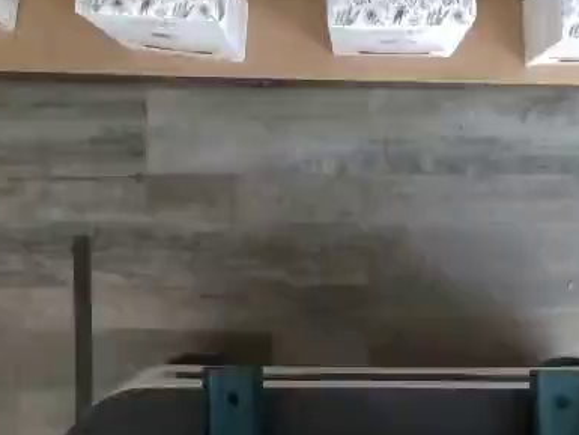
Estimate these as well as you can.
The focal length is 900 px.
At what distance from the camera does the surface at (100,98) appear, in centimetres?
The distance between the lens and the surface at (100,98) is 101.1 cm.
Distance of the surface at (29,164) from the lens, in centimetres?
The surface at (29,164) sits 101.9 cm from the camera.
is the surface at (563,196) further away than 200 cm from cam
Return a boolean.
false
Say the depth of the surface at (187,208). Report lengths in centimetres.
Looking through the camera, the surface at (187,208) is about 100.6 cm away.
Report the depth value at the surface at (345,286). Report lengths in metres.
The surface at (345,286) lies at roughly 0.997 m from the camera.
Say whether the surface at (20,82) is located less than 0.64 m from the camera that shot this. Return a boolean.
false
